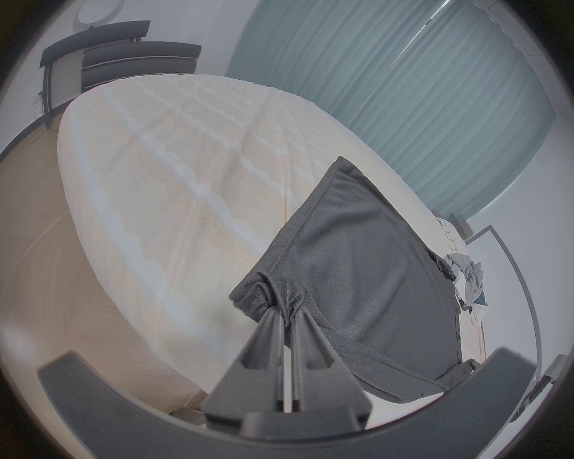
How far into the scene is the spot at pixel (x=213, y=303), counting from the camera? [millimetres] Tell me briefly. 91 mm from the camera.
How far into the scene is the spot at pixel (x=210, y=216), counting from the camera? [millimetres] Tell me briefly. 121 mm from the camera.
How far into the scene is the spot at pixel (x=282, y=94), counting from the camera? [millimetres] Tell me briefly. 650 mm from the camera.
How far into the scene is the spot at pixel (x=279, y=272), counting from the camera? [millimetres] Tell me briefly. 116 mm from the camera.
How far into the scene is the spot at pixel (x=231, y=203), counting from the camera? [millimetres] Tell me briefly. 139 mm from the camera.
How far into the scene is the spot at pixel (x=317, y=315), counting from the camera? [millimetres] Tell me briefly. 105 mm from the camera.
Q: distance between the spot at pixel (x=282, y=94) and the spot at pixel (x=213, y=303)? [millimetres] Tell me briefly. Straight line: 941 mm.
